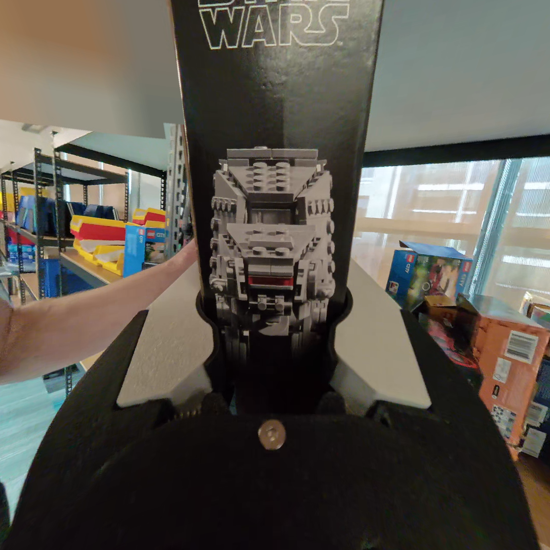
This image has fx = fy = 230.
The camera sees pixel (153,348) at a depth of 3 inches.
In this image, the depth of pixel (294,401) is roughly 4 inches.
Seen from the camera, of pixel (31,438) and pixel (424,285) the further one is pixel (31,438).
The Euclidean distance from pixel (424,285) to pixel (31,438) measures 92 inches.
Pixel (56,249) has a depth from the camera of 73 inches.
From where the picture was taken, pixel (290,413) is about 4 inches away.
